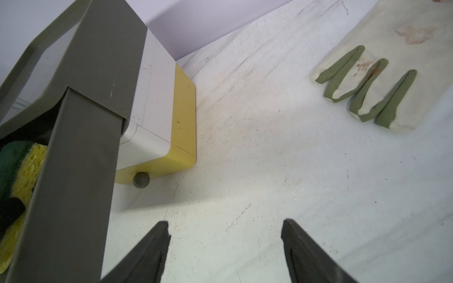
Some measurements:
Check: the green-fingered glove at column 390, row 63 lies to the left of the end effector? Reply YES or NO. NO
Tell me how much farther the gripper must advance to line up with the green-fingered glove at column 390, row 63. Approximately 18.2 cm.
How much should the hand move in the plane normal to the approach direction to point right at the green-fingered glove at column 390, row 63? Right: 23.3 cm and up: 7.6 cm.
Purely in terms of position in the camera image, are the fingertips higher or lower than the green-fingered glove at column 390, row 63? Lower.
